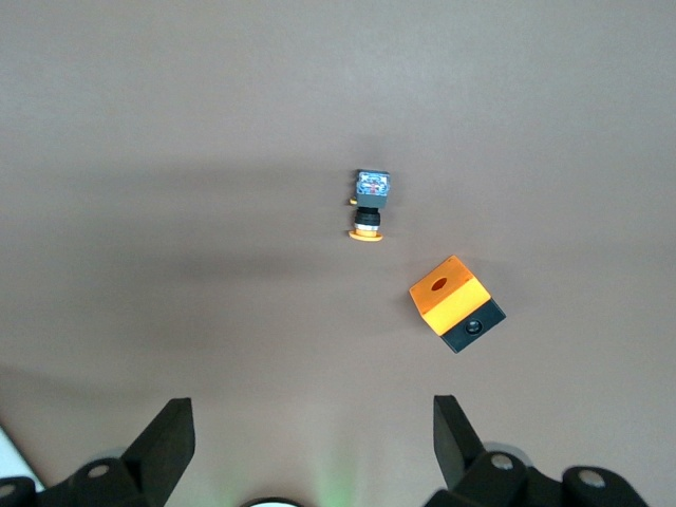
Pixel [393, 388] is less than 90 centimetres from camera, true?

yes

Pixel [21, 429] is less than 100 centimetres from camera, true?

yes

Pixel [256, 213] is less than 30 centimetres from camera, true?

no

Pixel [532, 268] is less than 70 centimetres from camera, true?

yes

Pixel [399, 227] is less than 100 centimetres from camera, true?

yes

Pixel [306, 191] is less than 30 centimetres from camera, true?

no

